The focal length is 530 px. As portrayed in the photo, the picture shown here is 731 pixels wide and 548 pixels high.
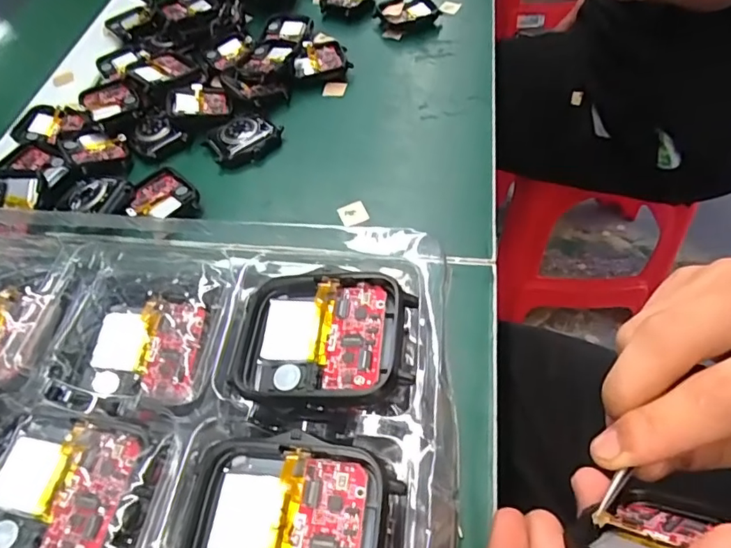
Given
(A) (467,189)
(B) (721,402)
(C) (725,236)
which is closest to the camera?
(B) (721,402)

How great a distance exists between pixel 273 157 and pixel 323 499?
26.3 centimetres

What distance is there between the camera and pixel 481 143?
331mm

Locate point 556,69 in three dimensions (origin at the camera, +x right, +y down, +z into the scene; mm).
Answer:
(236, -254, 656)

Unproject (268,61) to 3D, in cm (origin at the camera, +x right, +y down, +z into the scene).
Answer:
(-6.8, -15.0, 37.2)

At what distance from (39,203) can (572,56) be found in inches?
23.44

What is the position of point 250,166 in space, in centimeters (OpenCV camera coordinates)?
(-7.3, -6.8, 33.6)

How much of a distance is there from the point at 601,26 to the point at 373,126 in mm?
398

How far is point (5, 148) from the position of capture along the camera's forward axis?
13.81 inches

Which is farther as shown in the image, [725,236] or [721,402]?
[725,236]

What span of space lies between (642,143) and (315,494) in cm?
61.6

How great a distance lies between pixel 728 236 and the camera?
1271mm

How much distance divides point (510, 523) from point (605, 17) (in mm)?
582

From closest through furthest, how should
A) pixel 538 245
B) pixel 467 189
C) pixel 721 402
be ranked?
pixel 721 402 → pixel 467 189 → pixel 538 245

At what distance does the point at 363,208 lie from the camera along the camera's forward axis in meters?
0.306

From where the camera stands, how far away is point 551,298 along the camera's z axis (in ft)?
3.281

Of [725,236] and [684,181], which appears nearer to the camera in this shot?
[684,181]

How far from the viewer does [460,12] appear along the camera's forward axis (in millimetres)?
424

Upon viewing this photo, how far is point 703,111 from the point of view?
1.796 ft

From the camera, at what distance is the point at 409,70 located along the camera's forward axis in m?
0.385

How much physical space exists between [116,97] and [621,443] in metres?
0.360

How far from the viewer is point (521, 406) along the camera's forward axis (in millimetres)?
526

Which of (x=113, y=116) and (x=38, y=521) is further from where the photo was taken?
(x=113, y=116)
